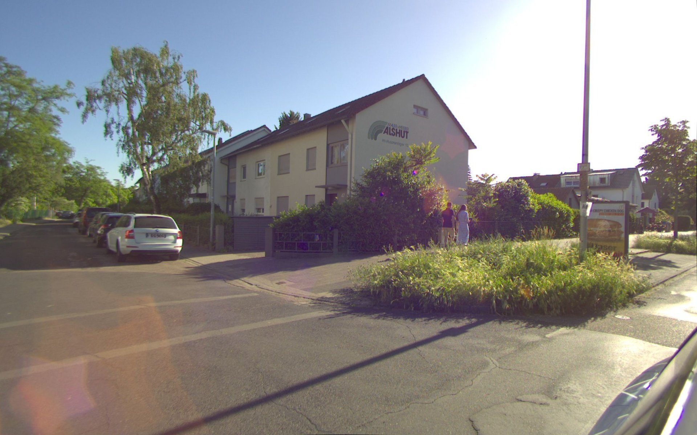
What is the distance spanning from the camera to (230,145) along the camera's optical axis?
33329mm

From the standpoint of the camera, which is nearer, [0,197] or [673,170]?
[673,170]

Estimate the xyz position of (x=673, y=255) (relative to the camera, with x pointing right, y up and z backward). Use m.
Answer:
(13.43, -1.63, -14.68)

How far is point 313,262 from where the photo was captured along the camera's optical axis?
10.7 meters

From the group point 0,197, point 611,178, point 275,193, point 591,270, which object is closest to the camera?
point 591,270

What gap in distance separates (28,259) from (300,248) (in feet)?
27.4

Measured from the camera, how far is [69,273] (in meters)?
8.58

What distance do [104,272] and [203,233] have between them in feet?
21.7

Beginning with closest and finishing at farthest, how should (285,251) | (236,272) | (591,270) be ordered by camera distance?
1. (591,270)
2. (236,272)
3. (285,251)

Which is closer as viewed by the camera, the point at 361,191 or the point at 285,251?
the point at 285,251

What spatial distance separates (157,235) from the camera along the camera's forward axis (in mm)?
10815

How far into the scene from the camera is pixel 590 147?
8.16m

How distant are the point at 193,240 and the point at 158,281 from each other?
29.6 feet

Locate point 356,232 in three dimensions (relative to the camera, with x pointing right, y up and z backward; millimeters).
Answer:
(438, -636, -12280)

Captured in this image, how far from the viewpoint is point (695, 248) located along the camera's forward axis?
1659cm

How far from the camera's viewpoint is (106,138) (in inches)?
982

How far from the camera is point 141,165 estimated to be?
2497cm

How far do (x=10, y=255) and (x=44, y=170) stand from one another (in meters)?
47.1

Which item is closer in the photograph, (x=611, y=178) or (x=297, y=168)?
(x=297, y=168)

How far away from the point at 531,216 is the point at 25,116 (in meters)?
47.8

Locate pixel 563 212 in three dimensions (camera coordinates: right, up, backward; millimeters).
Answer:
(13885, 24, -22775)

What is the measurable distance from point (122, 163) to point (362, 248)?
2058 cm

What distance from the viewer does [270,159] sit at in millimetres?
25997
